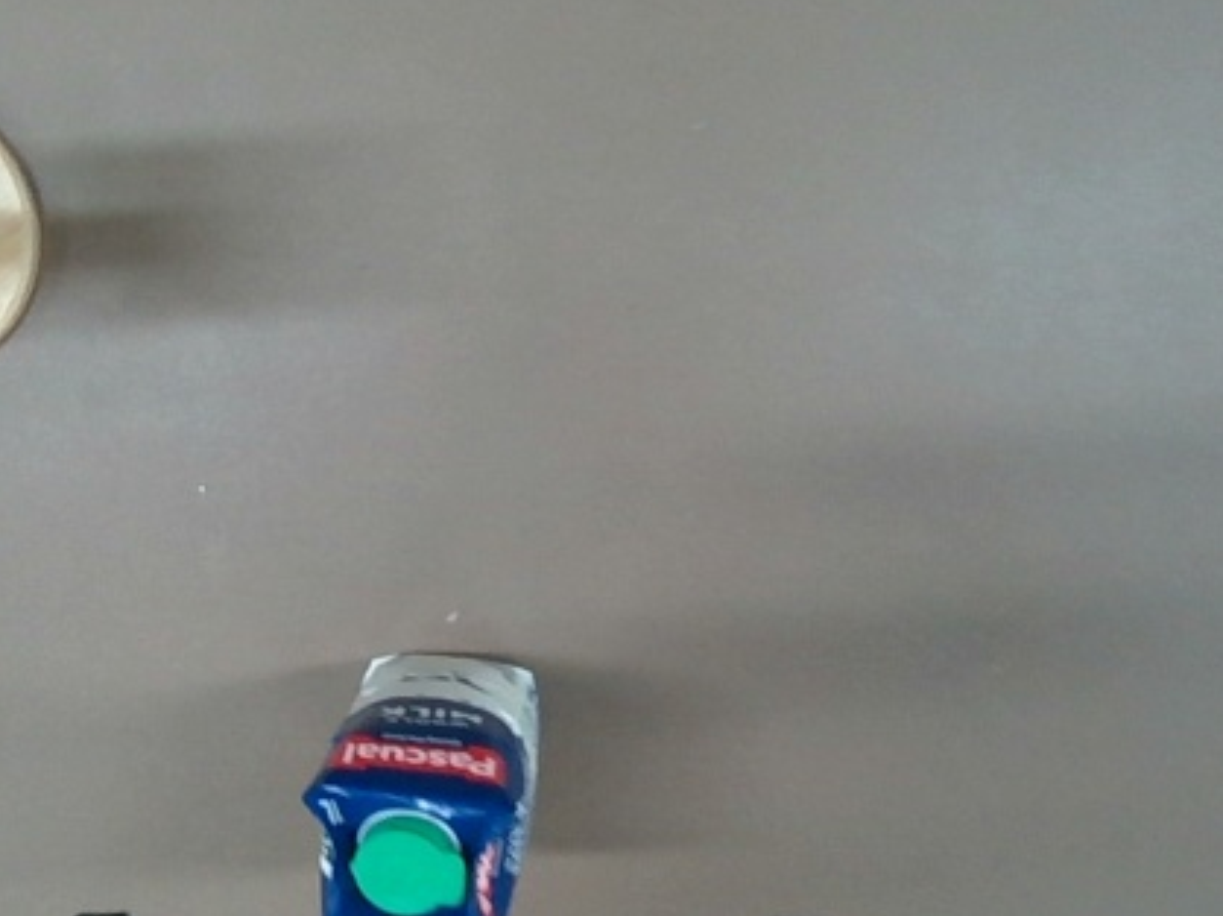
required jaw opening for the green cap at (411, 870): 3 cm.
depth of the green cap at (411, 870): 35 cm.
